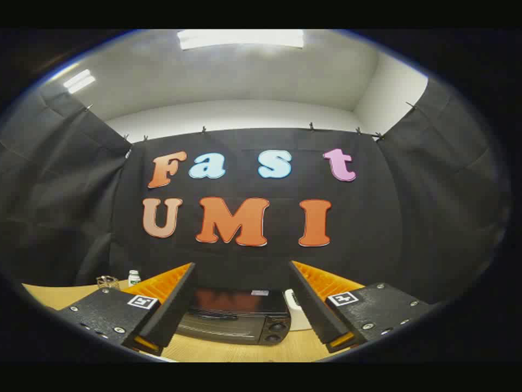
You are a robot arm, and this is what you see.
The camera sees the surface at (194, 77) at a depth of 1.781 m.
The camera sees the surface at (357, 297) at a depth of 0.070 m.
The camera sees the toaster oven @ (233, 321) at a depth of 0.315 m.
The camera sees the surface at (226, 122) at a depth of 2.106 m.
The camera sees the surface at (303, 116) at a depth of 2.267 m.
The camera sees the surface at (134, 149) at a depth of 1.080 m.
